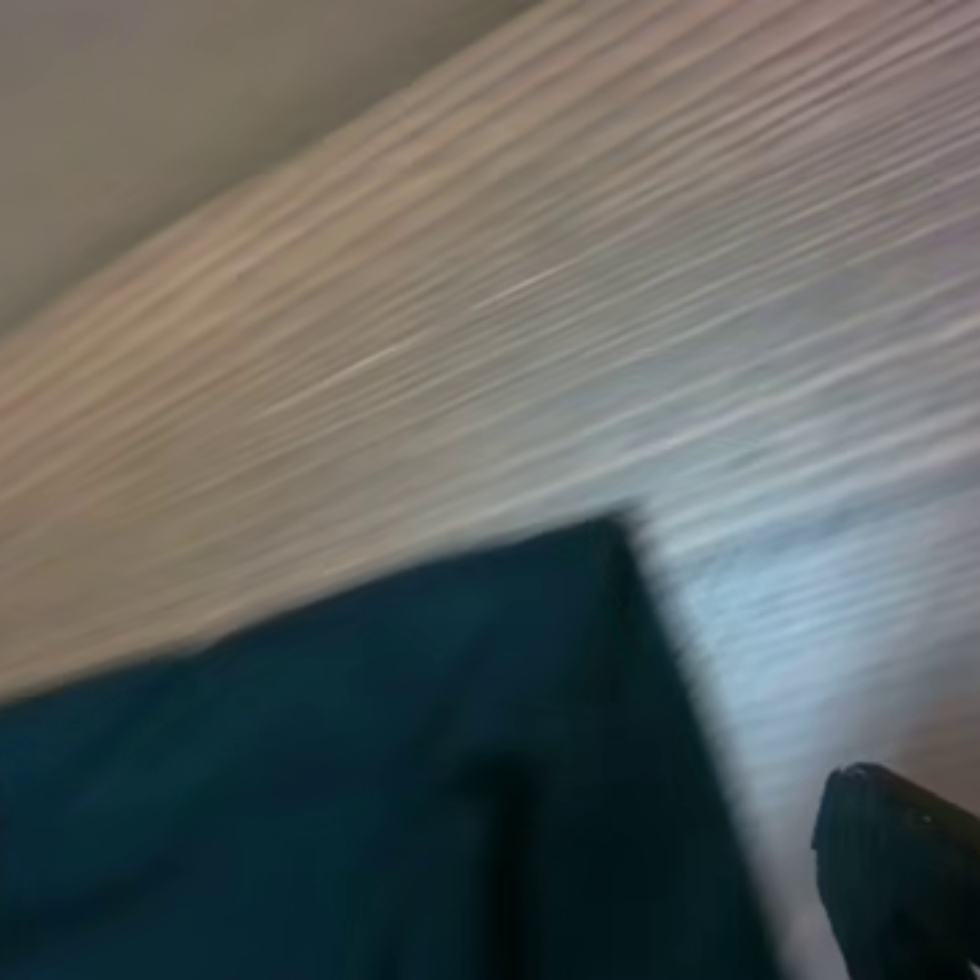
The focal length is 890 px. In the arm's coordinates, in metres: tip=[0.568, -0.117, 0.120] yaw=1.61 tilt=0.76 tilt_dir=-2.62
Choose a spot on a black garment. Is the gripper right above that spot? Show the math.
Black garment: at (396, 790)
Spot straight below the gripper: (621, 746)
Gap right in the picture ≈ -0.060 m
Gap up in the picture ≈ -0.013 m
Picture right, in the arm's axes = (cos(yaw), sin(yaw)) = (cos(1.61), sin(1.61)) = (-0.039, 0.999)
Picture up, in the arm's axes = (-sin(yaw), cos(yaw)) = (-0.999, -0.039)
Move = gap right × picture right + gap up × picture up = -0.060 × (-0.039, 0.999) + (-0.013) × (-0.999, -0.039) = (0.015, -0.059) m
New position = tip + move = (0.568, -0.117) + (0.015, -0.059) = (0.583, -0.176) m
Distance to move = √(0.015² + (-0.059)²) = 0.061 m
Lined up (within 0.02 m)? 0.061 ≥ 0.02, so no
